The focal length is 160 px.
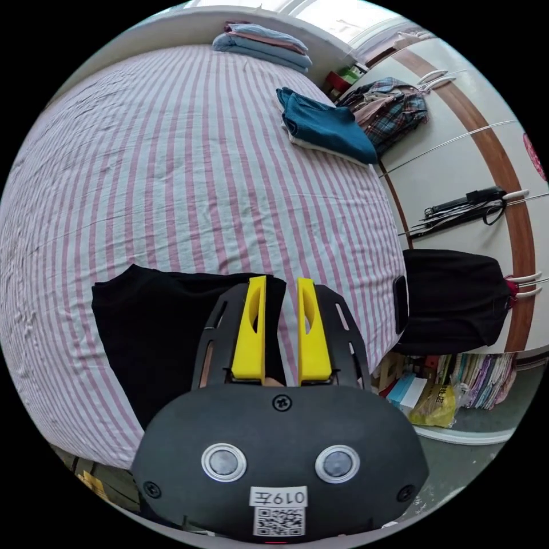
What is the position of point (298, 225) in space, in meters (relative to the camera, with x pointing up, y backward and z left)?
(0.126, -0.373, -0.052)

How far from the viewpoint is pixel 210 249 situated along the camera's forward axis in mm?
285

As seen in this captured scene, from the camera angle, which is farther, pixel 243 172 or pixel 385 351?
pixel 385 351

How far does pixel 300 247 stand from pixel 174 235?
269mm

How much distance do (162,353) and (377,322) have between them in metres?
0.594

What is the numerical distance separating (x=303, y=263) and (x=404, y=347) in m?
1.481

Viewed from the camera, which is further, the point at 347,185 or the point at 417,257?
the point at 417,257

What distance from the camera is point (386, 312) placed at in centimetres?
51.1

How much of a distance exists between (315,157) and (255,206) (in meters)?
0.316

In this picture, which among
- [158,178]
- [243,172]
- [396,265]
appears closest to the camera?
[158,178]

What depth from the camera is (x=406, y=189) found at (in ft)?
3.337

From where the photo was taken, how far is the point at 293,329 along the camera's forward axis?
0.337 metres

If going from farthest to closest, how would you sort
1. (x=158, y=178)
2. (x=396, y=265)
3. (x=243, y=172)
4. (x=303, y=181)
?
(x=396, y=265)
(x=303, y=181)
(x=243, y=172)
(x=158, y=178)

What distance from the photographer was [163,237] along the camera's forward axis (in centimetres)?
24.9

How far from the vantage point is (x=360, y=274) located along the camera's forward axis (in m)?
0.445

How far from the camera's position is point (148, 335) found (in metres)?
0.209

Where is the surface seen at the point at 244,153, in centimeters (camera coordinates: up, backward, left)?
(31.6, -33.4, 8.2)

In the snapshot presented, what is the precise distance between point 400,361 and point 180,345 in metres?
2.251

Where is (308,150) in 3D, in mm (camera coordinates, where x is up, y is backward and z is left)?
(421, -428, -106)

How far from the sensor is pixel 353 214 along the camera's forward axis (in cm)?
46.5

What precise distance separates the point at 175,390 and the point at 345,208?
0.630 meters

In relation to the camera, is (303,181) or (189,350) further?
(303,181)

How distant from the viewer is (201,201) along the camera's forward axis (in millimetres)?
285
